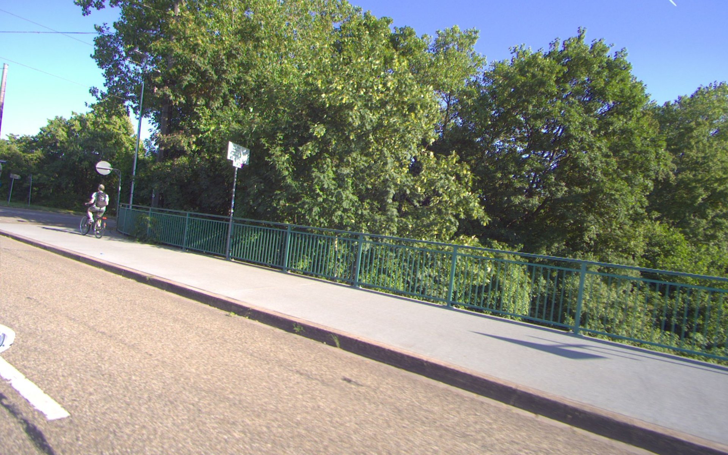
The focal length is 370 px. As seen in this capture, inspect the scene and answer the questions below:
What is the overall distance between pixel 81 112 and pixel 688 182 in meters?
57.4

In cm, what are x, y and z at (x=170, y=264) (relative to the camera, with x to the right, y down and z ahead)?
(-496, 66, 951)

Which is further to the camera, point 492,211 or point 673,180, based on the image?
point 673,180

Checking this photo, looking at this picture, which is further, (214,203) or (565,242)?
(565,242)

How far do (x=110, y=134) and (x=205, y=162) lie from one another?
94.6ft

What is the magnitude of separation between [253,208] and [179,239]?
4340 mm

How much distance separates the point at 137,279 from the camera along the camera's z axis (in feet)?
25.4

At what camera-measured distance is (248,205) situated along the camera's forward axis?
12229 millimetres

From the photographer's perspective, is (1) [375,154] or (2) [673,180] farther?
(2) [673,180]

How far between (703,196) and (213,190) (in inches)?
1341

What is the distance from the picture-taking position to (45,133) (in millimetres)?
37974

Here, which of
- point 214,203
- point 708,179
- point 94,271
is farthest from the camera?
point 708,179

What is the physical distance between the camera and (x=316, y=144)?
1084cm

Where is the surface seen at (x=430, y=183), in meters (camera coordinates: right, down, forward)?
(2.01, -1.61, 11.49)

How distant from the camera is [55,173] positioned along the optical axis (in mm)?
38265

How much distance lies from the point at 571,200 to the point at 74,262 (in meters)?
21.3

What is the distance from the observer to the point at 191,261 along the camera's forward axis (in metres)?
10.5

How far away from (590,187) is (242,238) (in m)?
19.2

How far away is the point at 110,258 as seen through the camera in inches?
371

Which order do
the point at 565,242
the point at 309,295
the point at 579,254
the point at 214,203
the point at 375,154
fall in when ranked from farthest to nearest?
the point at 565,242, the point at 579,254, the point at 214,203, the point at 375,154, the point at 309,295

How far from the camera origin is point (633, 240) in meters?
20.3

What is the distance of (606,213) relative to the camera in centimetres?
2287

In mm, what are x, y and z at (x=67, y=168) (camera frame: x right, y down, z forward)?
(-30970, -6968, 38857)
